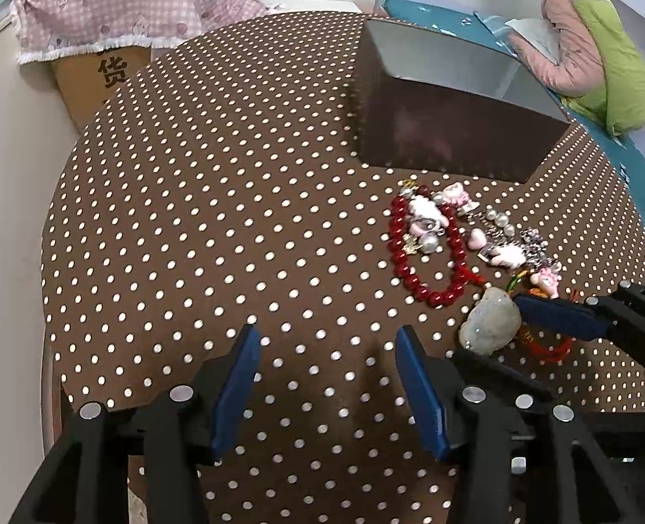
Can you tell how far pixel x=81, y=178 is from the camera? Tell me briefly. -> The depth is 6.8 in.
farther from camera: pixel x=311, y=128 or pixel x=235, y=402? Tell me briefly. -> Pixel x=311, y=128 is farther.
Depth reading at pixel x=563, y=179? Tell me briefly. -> Looks like 9.1 in.
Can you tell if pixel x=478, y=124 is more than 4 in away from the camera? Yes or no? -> Yes.
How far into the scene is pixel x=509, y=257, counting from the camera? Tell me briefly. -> Maybe 6.6 in.
